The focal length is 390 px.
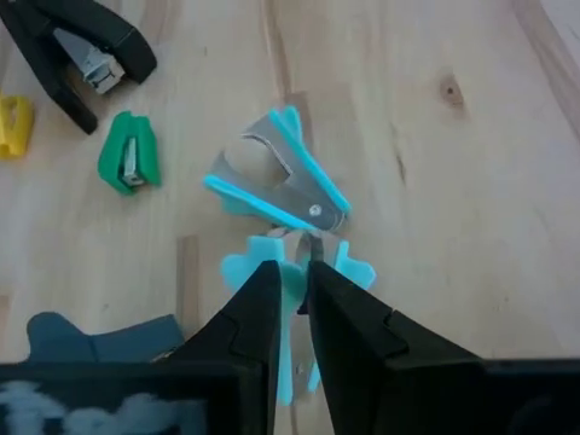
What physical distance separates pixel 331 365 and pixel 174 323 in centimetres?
7.6

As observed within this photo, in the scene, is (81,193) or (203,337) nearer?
(203,337)

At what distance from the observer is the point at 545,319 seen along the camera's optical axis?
132 mm

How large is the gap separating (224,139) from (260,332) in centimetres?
13.9

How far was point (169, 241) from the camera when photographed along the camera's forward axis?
0.174 m

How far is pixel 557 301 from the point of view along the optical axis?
0.134 m

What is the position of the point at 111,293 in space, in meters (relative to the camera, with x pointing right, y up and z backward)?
(-0.079, -0.034, -0.169)

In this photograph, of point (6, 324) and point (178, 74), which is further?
point (178, 74)

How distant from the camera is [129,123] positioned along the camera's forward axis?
18.5 centimetres

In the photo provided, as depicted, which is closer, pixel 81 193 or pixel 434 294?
pixel 434 294

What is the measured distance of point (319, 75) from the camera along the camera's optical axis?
0.194 m

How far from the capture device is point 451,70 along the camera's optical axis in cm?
17.9

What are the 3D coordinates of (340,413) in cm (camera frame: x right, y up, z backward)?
(1.0, -4.1, -8.2)

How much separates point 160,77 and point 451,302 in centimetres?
18.6

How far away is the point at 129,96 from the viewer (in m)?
0.217

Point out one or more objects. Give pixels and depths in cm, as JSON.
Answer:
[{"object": "teal staple remover", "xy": [296, 272], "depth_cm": 11.2}]

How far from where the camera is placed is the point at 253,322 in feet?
0.231

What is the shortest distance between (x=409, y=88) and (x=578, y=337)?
4.50 inches
